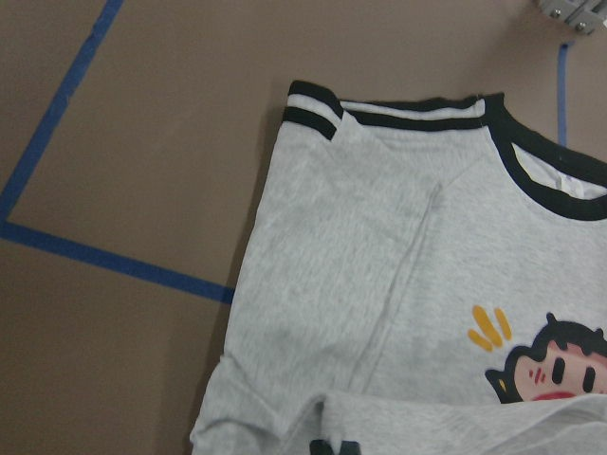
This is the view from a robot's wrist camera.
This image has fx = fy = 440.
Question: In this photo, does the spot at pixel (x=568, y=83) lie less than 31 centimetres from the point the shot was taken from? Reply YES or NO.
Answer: NO

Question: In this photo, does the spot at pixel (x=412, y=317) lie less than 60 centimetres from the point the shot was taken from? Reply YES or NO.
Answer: YES

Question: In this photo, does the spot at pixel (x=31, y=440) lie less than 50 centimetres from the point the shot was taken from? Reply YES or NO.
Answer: YES

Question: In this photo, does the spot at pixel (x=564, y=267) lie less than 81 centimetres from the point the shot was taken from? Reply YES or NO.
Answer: YES

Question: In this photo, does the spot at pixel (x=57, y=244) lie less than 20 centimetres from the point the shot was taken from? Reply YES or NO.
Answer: NO

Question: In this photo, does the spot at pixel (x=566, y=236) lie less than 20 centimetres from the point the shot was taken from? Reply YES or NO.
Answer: NO

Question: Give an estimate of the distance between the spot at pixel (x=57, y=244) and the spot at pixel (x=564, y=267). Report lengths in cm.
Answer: Roughly 37.6 centimetres

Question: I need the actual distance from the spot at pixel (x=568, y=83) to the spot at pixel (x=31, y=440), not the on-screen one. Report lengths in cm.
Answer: Roughly 52.9 centimetres

